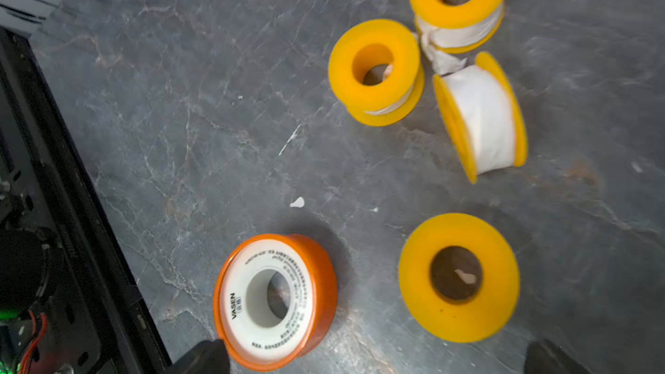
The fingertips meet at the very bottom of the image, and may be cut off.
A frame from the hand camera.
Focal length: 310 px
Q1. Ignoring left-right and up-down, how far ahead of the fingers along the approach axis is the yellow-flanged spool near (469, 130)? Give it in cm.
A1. 7.4 cm.

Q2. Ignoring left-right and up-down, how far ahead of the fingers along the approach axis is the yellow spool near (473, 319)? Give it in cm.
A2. 4.4 cm.

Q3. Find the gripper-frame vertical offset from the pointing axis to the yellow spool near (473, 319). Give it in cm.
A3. 3.6 cm down.

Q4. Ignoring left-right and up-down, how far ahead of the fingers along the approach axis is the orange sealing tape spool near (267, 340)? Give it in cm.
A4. 5.8 cm.

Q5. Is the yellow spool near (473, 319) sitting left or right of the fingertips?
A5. Right.

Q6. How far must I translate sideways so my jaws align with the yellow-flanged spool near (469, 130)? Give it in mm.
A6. 42 mm right.

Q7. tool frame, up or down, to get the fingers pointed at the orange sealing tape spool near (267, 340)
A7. Down.

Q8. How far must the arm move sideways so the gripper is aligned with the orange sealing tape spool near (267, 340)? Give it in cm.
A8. 6.2 cm left.

